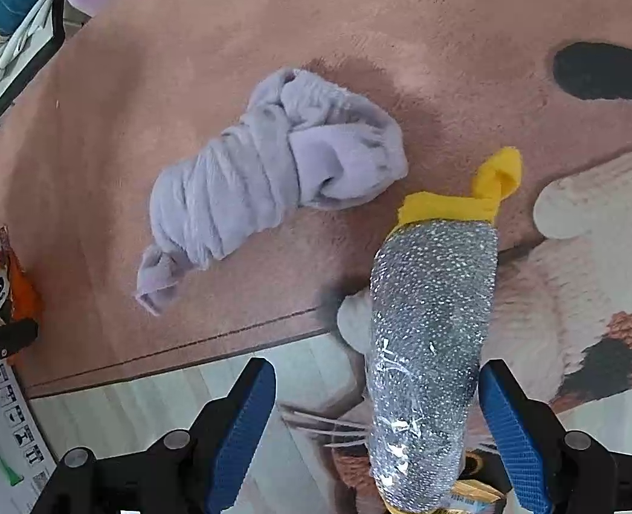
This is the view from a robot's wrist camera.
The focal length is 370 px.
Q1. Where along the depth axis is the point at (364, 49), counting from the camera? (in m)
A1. Somewhere near 0.183 meters.

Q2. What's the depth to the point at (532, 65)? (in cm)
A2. I'd estimate 15.9 centimeters.

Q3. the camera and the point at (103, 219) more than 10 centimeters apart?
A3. Yes

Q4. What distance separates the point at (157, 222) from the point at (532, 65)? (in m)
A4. Around 0.211 meters, point to point.

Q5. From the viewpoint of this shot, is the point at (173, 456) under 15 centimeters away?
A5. Yes

